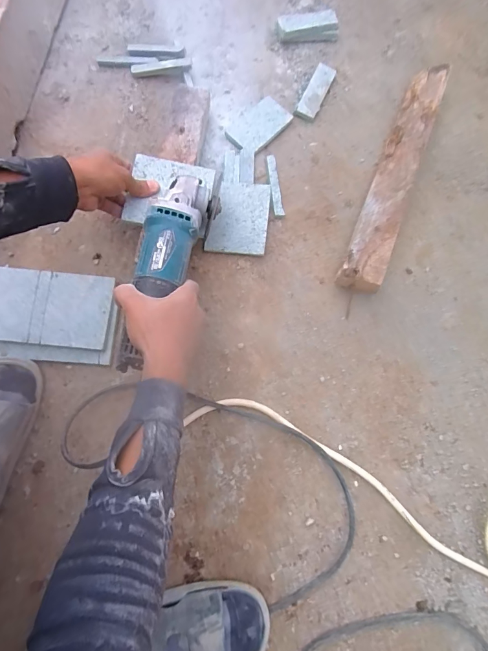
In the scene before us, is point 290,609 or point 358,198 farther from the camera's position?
point 358,198

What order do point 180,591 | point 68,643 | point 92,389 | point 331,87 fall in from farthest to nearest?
1. point 331,87
2. point 92,389
3. point 180,591
4. point 68,643

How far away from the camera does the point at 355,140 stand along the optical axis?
0.590 metres

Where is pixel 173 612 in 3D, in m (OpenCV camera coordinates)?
(-0.077, 0.312, 0.400)

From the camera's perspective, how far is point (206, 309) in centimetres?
52.0

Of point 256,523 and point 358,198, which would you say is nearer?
point 256,523

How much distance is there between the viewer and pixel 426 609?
17.35 inches

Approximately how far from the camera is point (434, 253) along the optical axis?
21.43 inches

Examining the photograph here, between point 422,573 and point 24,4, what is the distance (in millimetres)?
947

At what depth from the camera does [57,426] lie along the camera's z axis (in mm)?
485

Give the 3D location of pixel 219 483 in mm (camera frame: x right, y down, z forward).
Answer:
(-31, 203, 472)

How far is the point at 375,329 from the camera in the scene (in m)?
0.514

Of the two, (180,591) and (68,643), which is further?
(180,591)

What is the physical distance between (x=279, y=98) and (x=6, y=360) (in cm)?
57.3

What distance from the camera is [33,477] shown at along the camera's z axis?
1.545ft

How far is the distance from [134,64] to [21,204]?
15.16 inches

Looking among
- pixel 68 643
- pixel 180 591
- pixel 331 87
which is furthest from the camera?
pixel 331 87

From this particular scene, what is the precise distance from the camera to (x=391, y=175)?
1.751 feet

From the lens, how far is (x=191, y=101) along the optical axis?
0.541 m

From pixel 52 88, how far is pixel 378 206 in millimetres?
555

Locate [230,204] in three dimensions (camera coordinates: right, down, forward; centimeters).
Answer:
(-2.0, -17.5, 52.6)

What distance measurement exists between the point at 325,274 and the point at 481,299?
0.228 metres

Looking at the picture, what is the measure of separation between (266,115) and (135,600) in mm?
622
